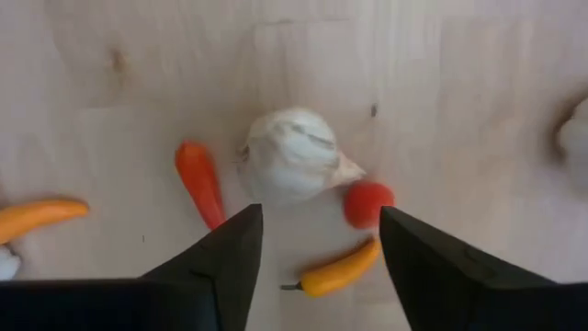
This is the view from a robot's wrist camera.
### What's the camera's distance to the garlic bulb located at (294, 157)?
4.7 in

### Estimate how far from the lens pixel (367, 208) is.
6.0 in

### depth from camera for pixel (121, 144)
6.1 in

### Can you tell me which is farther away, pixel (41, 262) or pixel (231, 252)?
pixel (41, 262)

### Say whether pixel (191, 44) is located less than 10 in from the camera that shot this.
yes

